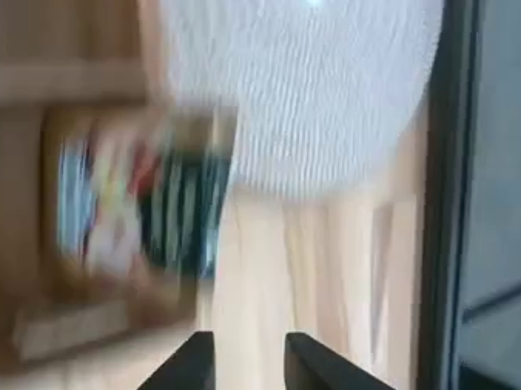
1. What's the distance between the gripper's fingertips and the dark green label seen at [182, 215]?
0.060 m
